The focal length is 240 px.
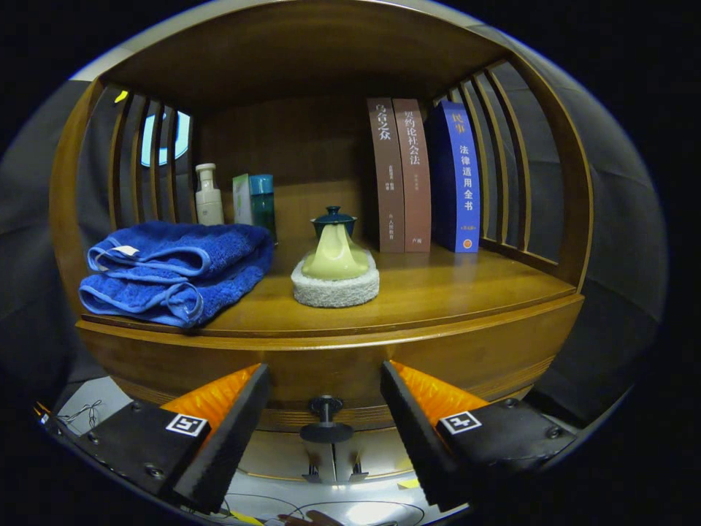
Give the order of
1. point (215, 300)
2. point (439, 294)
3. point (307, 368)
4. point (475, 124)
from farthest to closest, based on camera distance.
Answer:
point (475, 124) > point (439, 294) > point (215, 300) > point (307, 368)

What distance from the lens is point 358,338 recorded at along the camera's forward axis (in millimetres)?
138

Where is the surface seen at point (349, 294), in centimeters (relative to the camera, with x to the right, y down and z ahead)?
(-0.1, 2.6, 17.4)

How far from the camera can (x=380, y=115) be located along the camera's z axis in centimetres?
27.2

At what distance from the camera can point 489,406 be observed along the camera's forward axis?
66mm

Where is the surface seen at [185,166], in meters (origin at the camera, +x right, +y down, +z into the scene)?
(-0.326, -0.233, 0.361)

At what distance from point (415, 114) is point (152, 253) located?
0.376 metres

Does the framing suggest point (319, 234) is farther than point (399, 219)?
Yes

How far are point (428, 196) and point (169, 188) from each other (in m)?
0.426

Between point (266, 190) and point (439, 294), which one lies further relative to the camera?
point (266, 190)

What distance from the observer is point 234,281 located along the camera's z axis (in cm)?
18.8

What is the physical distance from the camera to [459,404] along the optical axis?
0.261ft

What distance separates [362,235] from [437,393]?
0.405 m

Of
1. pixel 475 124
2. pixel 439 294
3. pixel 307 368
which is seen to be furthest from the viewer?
pixel 475 124

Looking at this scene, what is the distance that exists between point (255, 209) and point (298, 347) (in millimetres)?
294

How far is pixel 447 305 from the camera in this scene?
0.566ft

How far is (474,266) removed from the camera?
265 millimetres

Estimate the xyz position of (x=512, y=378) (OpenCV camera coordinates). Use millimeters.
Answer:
(147, 112, 149)

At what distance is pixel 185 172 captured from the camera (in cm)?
36.3

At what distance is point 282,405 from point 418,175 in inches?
13.12

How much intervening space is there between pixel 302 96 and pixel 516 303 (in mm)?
552

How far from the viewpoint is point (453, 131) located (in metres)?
0.269

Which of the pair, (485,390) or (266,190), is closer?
(485,390)
